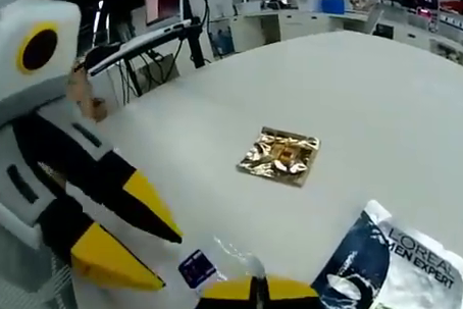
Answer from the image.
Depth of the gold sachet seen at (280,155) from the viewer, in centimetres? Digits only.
20.1
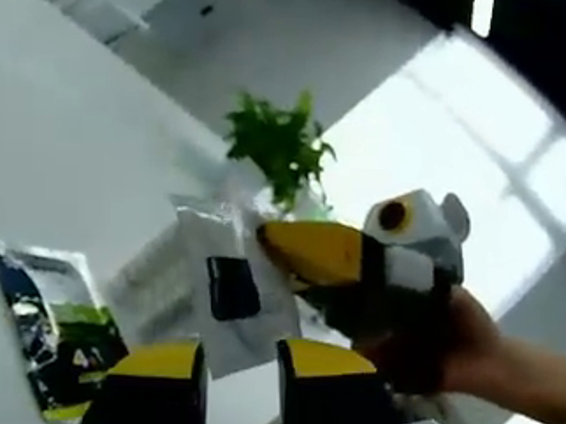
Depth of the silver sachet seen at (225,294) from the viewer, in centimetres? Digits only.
12.4
